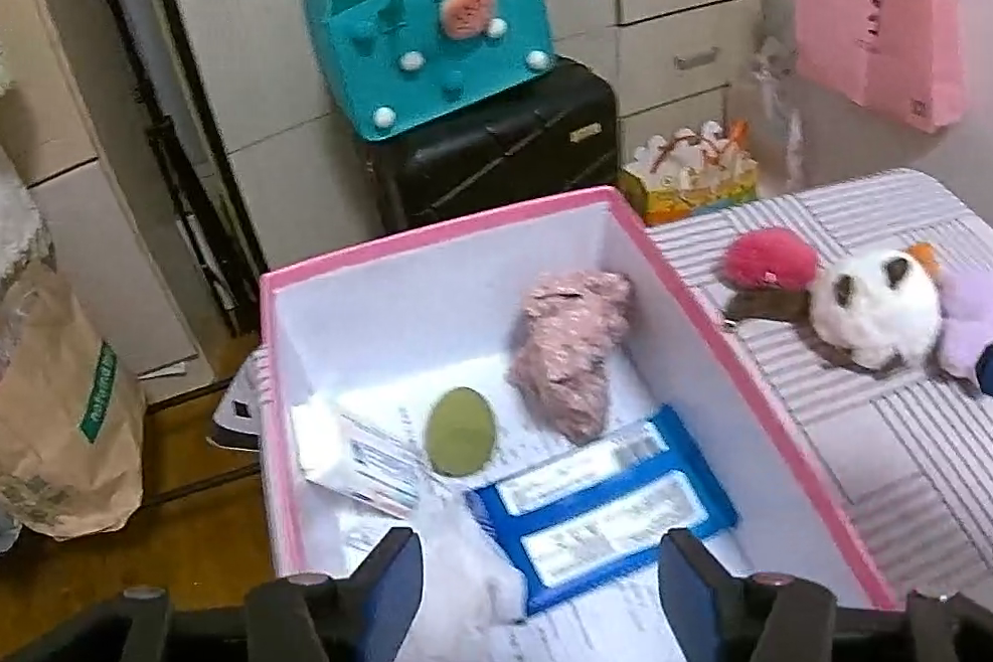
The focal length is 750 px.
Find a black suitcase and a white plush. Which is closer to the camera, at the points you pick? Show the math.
Black suitcase: pixel (550, 136), depth ≈ 99.4 cm
White plush: pixel (874, 304), depth ≈ 41.5 cm
Depths: 41.5 < 99.4
Closer to the camera: white plush
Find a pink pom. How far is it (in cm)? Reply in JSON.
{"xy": [763, 259], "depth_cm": 48.6}
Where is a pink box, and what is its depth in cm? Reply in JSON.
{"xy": [376, 327], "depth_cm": 43.5}
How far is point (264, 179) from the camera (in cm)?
105.6
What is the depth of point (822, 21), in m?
1.071
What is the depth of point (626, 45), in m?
1.225
